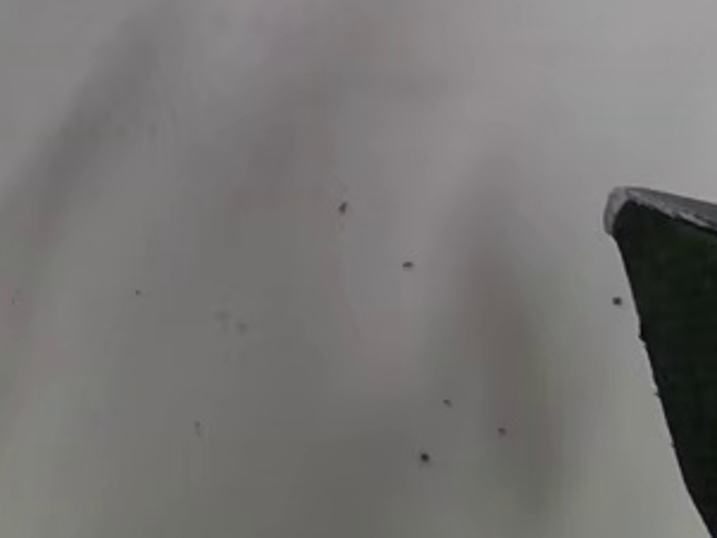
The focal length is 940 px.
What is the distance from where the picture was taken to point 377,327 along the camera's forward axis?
0.509 feet

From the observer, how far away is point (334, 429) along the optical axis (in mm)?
147

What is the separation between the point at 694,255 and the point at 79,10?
0.134 meters

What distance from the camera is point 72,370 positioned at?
0.149 metres

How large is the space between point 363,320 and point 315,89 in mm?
46

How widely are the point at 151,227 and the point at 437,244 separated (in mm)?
49

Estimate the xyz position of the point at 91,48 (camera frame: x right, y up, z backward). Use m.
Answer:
(-0.052, 0.043, -0.178)

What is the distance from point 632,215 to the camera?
0.103 m

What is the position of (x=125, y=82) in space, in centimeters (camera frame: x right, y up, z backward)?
(-4.5, 3.6, -17.6)

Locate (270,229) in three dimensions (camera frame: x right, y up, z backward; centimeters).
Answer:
(-1.5, 0.7, -16.3)

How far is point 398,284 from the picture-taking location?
158 mm

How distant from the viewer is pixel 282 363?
0.502 feet

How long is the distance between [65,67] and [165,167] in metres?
0.032

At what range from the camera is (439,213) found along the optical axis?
163 mm

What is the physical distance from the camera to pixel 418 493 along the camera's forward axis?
141 mm

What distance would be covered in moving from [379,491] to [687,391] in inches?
2.30

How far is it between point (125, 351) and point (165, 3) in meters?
0.074

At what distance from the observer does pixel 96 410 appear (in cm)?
14.5
